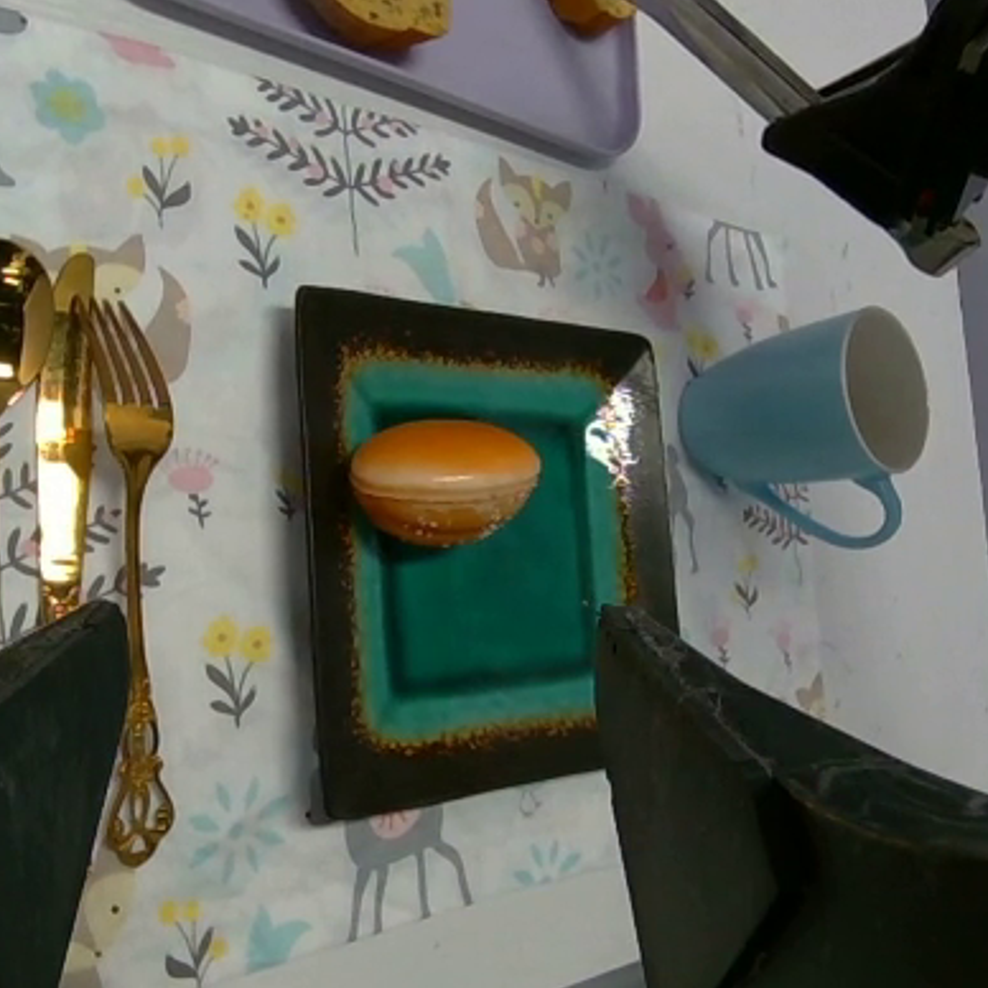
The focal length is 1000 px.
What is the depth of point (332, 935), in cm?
39.0
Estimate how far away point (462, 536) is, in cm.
39.5
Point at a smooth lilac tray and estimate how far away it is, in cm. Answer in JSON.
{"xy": [541, 85], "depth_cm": 50.9}
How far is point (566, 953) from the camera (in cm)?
46.2
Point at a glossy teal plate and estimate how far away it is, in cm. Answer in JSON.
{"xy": [454, 655], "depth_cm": 42.7}
